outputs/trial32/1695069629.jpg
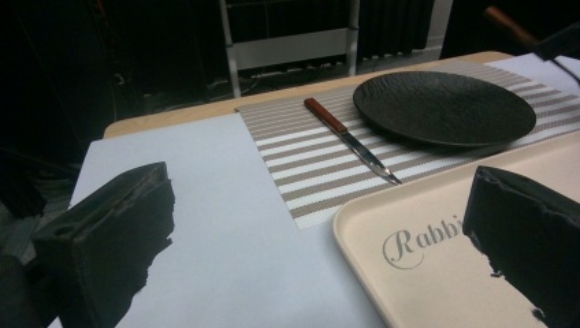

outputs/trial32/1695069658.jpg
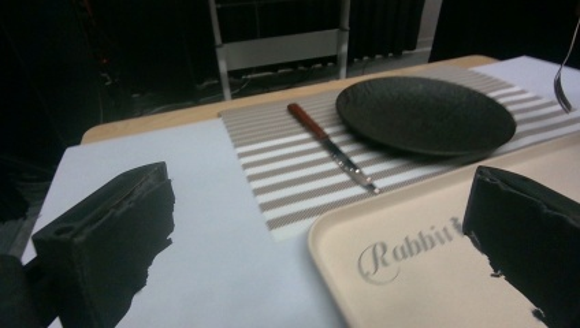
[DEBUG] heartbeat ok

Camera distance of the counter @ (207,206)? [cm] 27.7 cm
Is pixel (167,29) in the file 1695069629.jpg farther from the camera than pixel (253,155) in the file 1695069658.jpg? yes
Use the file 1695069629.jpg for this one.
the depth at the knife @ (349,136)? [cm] 34.9 cm
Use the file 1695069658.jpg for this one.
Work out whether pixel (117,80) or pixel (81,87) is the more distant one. pixel (117,80)
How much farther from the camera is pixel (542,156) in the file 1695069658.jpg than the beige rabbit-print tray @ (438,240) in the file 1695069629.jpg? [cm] 8.6 cm
